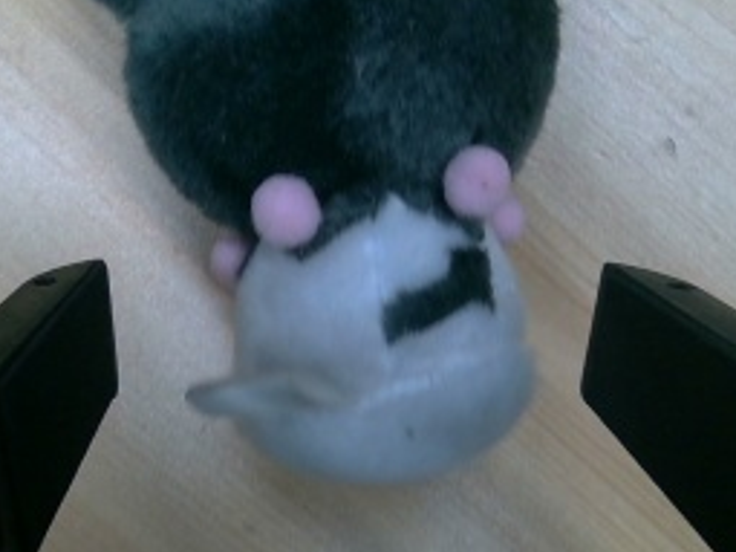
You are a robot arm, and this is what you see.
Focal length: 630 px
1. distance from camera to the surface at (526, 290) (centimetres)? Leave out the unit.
14.3
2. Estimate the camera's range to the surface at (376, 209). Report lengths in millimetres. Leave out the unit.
93
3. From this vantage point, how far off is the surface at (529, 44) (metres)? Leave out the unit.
0.098
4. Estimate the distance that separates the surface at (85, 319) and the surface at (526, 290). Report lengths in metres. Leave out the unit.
0.094
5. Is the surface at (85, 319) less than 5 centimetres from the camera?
No
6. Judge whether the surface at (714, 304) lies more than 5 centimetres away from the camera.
Yes
